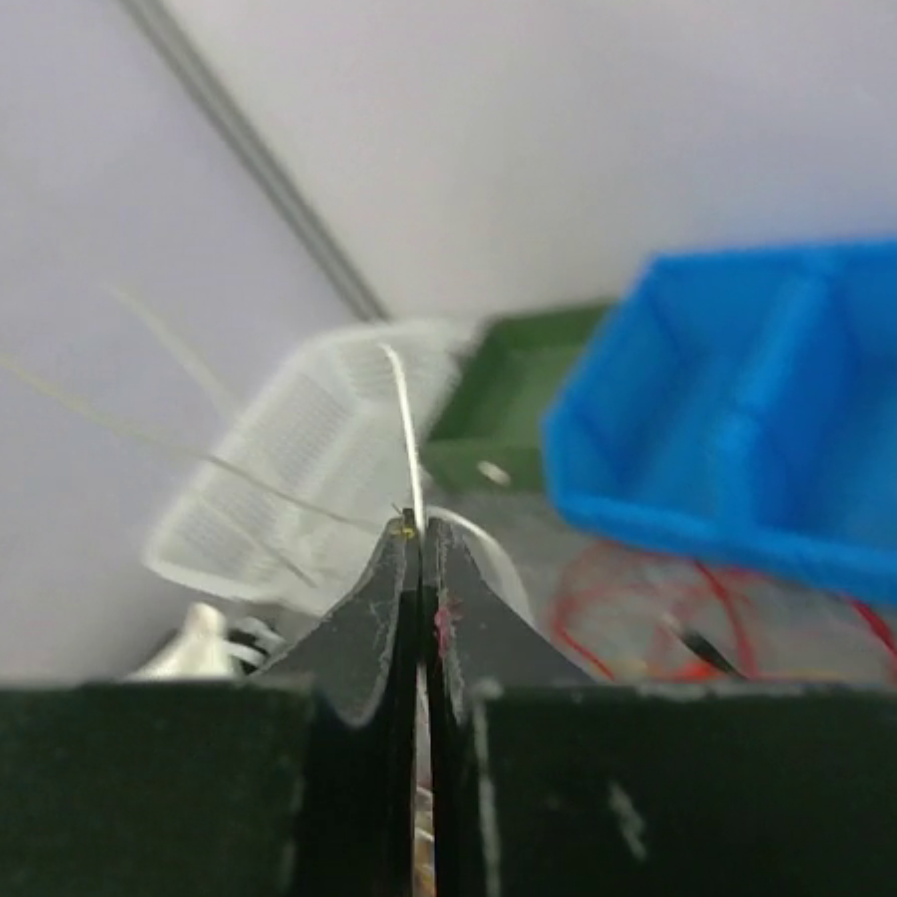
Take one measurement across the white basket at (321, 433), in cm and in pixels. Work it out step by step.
Physical size ~ 35.2 cm
Edge pixels: (224, 596), (428, 321)
Apparent size = sqrt((428 - 224)**2 + (596 - 321)**2) = 342 px
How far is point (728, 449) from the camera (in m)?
0.491
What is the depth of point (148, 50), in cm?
81.4
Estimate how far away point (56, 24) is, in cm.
74.8
